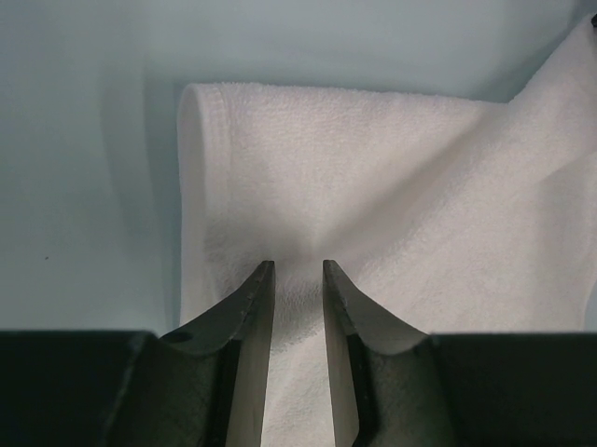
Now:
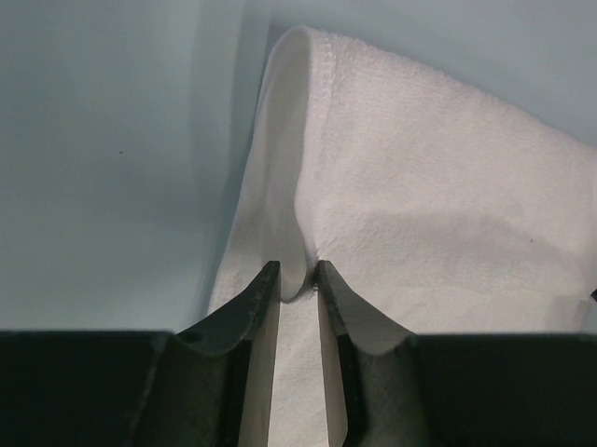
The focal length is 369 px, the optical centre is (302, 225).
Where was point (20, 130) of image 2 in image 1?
out of view
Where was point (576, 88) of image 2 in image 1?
[514, 63]
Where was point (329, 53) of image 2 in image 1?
[220, 101]
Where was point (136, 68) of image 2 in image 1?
[43, 155]
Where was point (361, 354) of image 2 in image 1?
on the gripper
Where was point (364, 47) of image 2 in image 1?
[261, 86]
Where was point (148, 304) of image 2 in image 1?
hidden
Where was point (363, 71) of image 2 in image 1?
[264, 109]
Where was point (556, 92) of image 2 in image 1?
[493, 72]
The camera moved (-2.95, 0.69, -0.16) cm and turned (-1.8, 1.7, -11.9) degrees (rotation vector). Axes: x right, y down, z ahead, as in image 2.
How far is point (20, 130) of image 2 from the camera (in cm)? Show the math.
Match in image 1: out of view, so can't triangulate
Estimated depth ≈ 11.5 cm
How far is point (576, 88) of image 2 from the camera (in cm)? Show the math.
Match in image 1: (514, 63)
Lens distortion: small
With the camera's turn undone = (514, 63) rotated by (1.8, -1.7, 11.9) degrees = (532, 98)
Shift in x = 532 - 576 = -44 px
Pixels from centre = 532 - 302 = 230 px
Depth = (focal length · move right - pixels from centre · move ahead) / shift = (369 · (-2.95) - 230 · (-0.16)) / (-44) = (-1088.55 - (-36.8)) / (-44) = -1051.75 / (-44) = 23.9 cm
